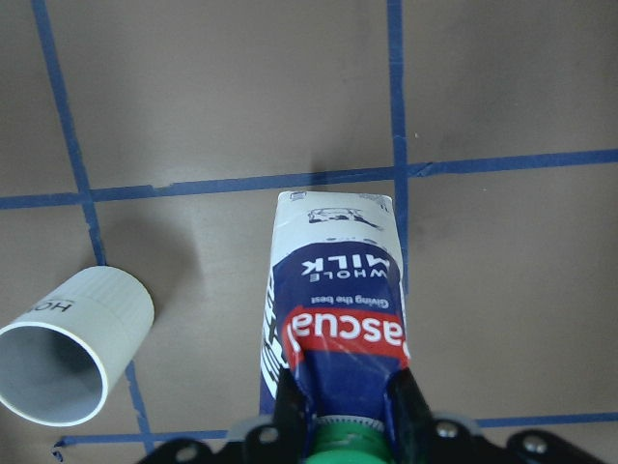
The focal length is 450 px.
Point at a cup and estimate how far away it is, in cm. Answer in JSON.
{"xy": [68, 350], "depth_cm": 35.8}
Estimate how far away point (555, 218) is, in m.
0.34
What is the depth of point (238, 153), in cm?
33.2
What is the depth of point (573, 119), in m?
0.32
